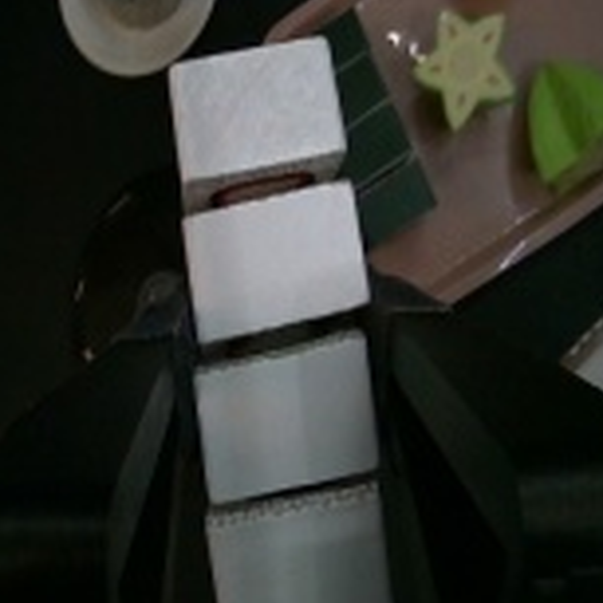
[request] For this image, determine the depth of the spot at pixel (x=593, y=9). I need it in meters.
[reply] About 0.33 m.
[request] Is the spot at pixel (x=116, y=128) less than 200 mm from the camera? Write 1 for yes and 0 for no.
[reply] 0
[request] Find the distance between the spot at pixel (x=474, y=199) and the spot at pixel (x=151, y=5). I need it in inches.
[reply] Around 8 in, point to point.
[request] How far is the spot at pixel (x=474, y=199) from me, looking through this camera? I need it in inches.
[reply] 13 in.
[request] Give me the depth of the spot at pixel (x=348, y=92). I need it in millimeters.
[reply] Looks like 321 mm.
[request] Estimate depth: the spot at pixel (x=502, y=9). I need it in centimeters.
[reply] It's roughly 33 cm from the lens.
